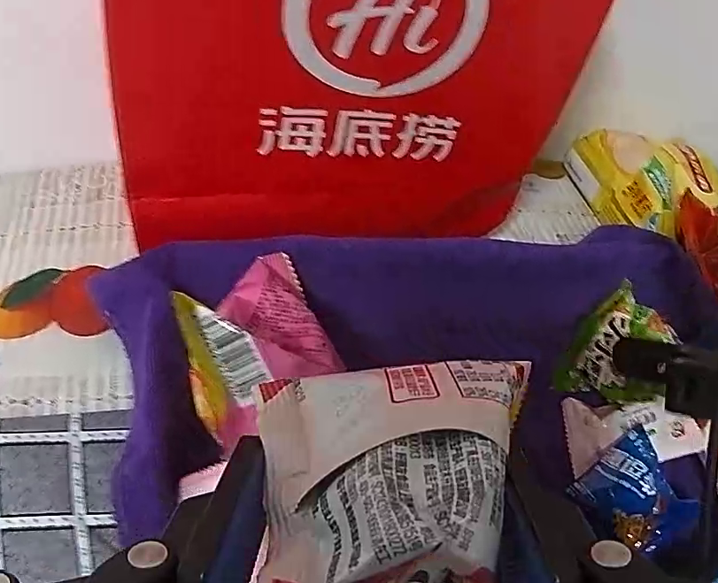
the depth at the pink packet @ 276,309?
A. 0.127 m
B. 0.417 m
C. 0.230 m
-> C
hey which is further back, the white snack packet @ 387,468 or the yellow packet @ 219,362
A. the white snack packet
B. the yellow packet
-> B
depth of the purple basket @ 405,273
A. 0.168 m
B. 0.290 m
C. 0.499 m
-> B
Can you estimate how far the yellow packet @ 219,362 is from the purple basket @ 405,273?
A. 0.133 m
B. 0.273 m
C. 0.391 m
D. 0.191 m
-> A
Check whether point 452,557 lies at a greater depth than point 60,229.
A. No
B. Yes
-> A
